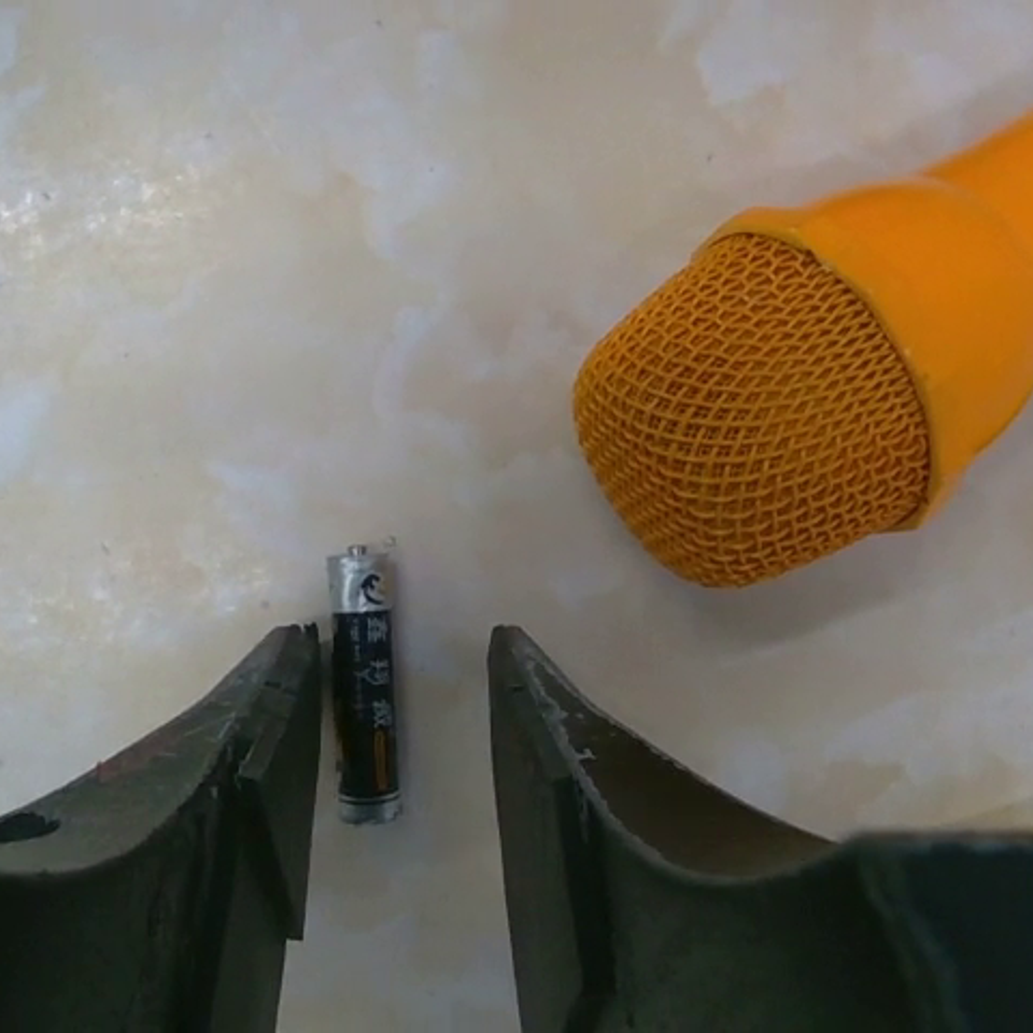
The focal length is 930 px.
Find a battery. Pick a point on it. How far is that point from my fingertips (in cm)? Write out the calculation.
Where the fingertips would meet: at (399, 651), depth ≈ 14.9 cm
Battery: at (364, 676), depth ≈ 14.8 cm
Forward = object depth − fingertip depth = 14.8 − 14.9 = -0.1 cm
Right of the fingertips ≈ -0.5 cm
Down from the fingertips ≈ 0.4 cm
Total distance = √(forward² + right² + down²) = √((-0.1)² + (-0.5)² + 0.4²) = 0.6 cm
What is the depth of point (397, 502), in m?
0.154
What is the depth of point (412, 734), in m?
0.153
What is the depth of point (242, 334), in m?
0.154
